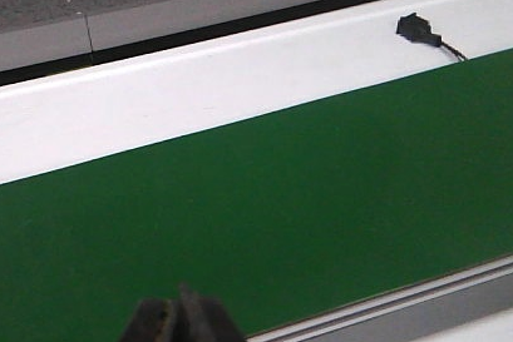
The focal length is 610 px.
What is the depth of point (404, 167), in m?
0.375
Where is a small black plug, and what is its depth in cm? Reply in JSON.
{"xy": [414, 28], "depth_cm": 55.1}
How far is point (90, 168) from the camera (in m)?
0.390
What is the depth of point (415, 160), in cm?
37.7
